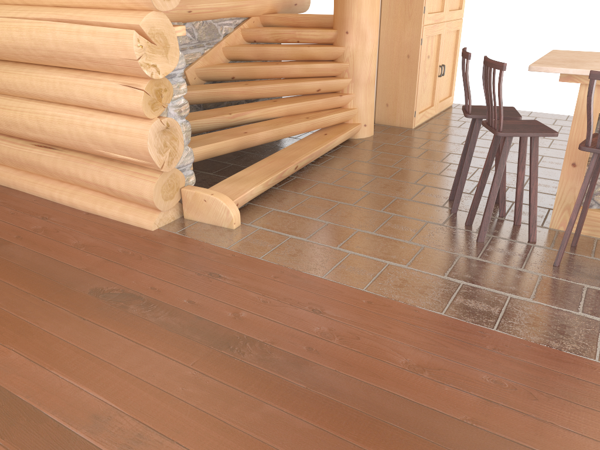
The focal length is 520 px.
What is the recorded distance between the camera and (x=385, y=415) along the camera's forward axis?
7.78ft

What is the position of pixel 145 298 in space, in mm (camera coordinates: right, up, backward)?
(-970, -462, -3264)

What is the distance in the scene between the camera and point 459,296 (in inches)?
129

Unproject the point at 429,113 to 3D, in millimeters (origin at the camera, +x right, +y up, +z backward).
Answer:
(1885, 1621, -7546)

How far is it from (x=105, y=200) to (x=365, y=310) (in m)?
2.54

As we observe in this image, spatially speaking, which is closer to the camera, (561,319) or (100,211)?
(561,319)

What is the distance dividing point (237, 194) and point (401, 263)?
4.95 feet

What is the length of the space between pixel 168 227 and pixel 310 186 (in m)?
1.51

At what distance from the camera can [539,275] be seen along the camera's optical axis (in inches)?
138

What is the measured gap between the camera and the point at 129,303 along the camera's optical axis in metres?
3.21

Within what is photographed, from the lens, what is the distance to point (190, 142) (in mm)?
4778

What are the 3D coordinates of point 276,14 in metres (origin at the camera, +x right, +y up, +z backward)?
(-0.30, 2.74, -6.75)

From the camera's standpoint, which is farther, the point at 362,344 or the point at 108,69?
the point at 108,69

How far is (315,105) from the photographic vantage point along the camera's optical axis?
6135 mm

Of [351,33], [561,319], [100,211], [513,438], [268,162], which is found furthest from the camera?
[351,33]

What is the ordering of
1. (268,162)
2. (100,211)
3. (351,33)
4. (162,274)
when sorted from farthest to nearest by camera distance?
1. (351,33)
2. (268,162)
3. (100,211)
4. (162,274)

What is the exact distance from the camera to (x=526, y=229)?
4161mm

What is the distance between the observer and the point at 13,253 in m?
3.82

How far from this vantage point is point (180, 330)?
2958 millimetres

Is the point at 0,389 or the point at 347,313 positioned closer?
the point at 0,389

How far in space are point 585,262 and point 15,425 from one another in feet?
11.8

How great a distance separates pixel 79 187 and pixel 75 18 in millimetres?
1474

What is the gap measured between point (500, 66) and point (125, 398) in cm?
300
